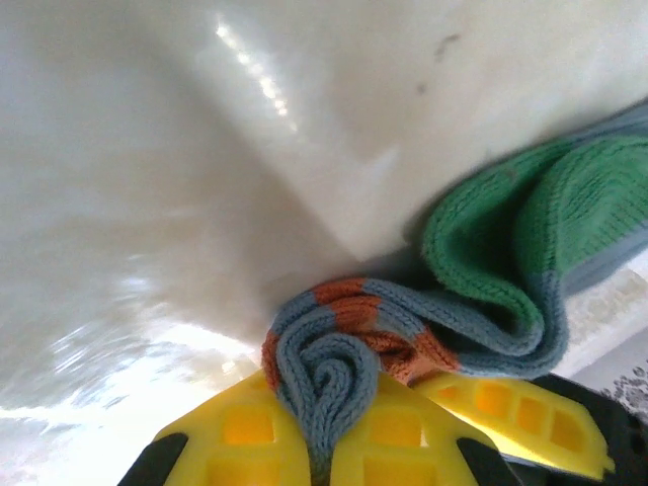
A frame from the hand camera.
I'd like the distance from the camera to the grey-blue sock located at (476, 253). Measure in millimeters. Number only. 86
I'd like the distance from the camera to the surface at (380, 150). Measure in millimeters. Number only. 60
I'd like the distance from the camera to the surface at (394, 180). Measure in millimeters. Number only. 66
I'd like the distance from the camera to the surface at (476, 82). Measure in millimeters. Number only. 59
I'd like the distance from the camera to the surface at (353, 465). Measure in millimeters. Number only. 56
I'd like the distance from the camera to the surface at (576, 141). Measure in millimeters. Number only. 80
